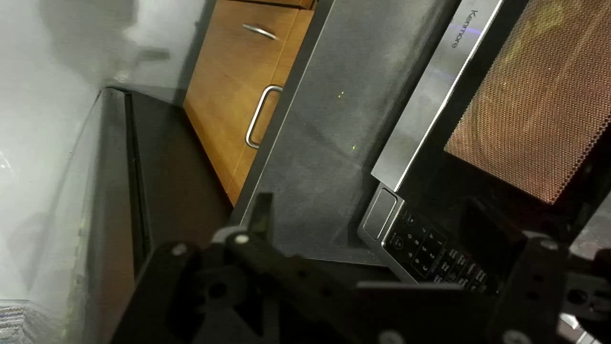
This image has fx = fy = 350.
whats closer to the camera the silver button located at column 381, row 213 or the keypad located at column 427, row 250
Answer: keypad
whats closer to the camera the spot at pixel column 491, row 290 or the spot at pixel column 326, row 287
Answer: spot at pixel column 326, row 287
whats closer to the camera the spot at pixel column 76, row 300 or the spot at pixel column 157, row 41
Answer: spot at pixel column 76, row 300
whats closer to the camera the spot at pixel column 568, row 310 or the spot at pixel column 150, row 135
Answer: spot at pixel column 568, row 310
How far from the camera would you say the spot at pixel column 213, row 177 is? Use meters. Leave out the unit.
Answer: 0.783
Based on this photo, what's the distance between the silver button located at column 381, row 213 and the spot at pixel column 568, row 310? Use meters. Leave out the unit.
Answer: 0.382
